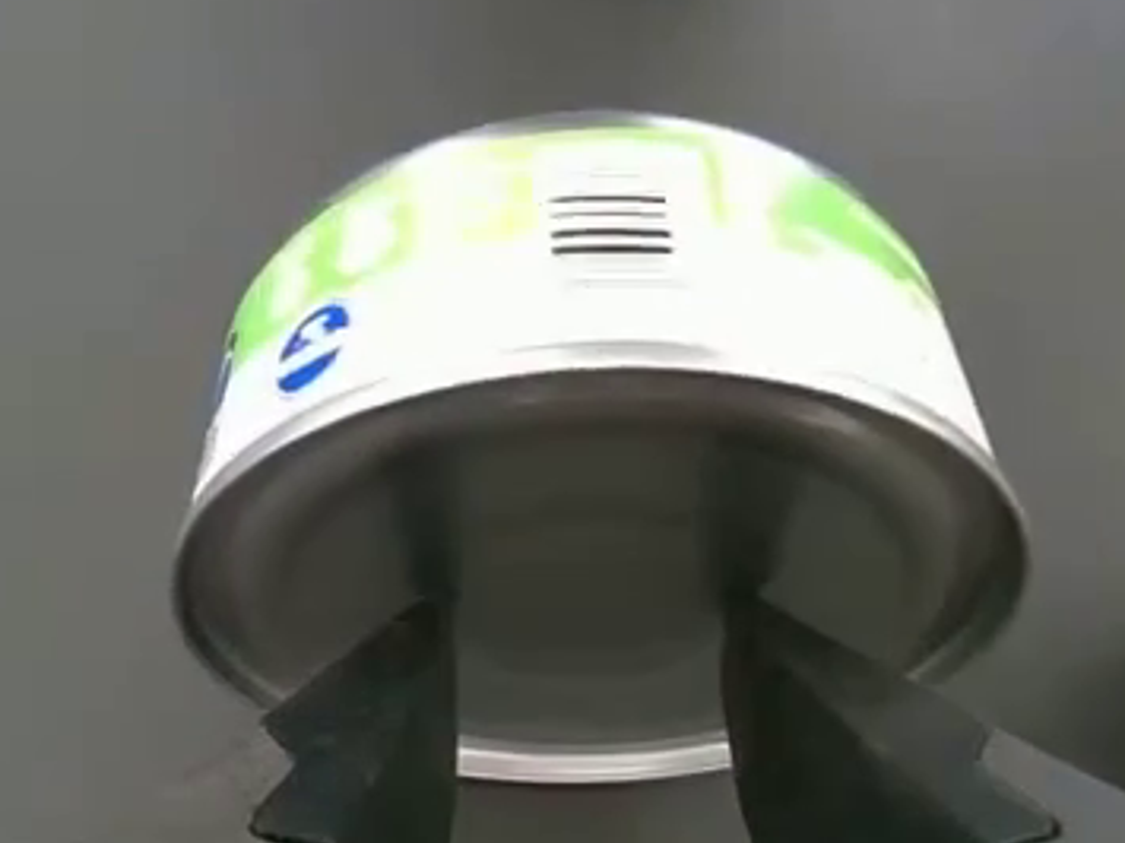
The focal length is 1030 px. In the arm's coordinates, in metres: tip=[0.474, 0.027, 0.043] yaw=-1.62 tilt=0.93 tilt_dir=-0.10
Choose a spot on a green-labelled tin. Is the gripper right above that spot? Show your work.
Green-labelled tin: pixel (603, 419)
Spot straight below the gripper: (591, 658)
Offset right in the image ≈ -0.003 m
Offset up in the image ≈ 0.004 m
Image right, in the arm's axes = (cos(yaw), sin(yaw)) = (cos(-1.62), sin(-1.62)) = (-0.049, -0.999)
Image up, in the arm's axes = (-sin(yaw), cos(yaw)) = (0.999, -0.049)
Move = offset right · image right + offset up · image up = -0.003 · (-0.049, -0.999) + 0.004 · (0.999, -0.049) = (0.004, 0.003) m
Target = tip + move = (0.474, 0.027) + (0.004, 0.003) = (0.478, 0.030) m
Length of the move = √(0.004² + 0.003²) = 0.005 m
Lined up (within 0.02 m)? 0.005 < 0.02, so yes
